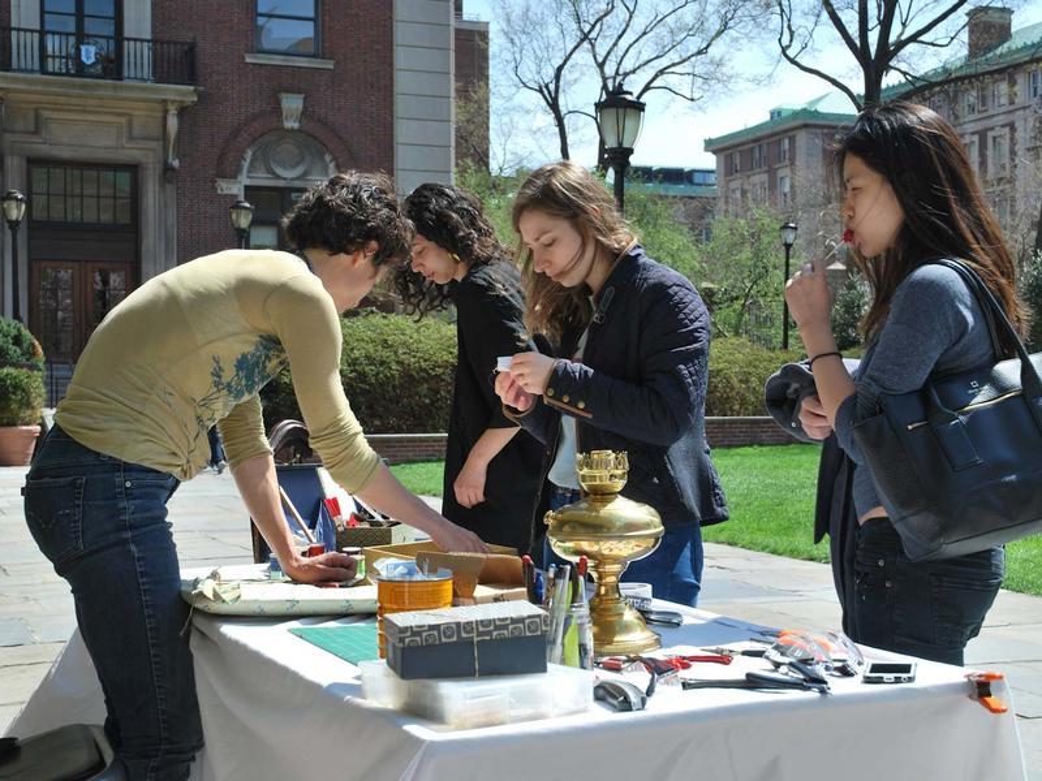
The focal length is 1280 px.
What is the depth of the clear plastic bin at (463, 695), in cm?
201.6
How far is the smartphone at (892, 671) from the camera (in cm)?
227.3
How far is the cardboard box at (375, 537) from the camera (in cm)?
370.7
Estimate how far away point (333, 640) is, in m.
2.611
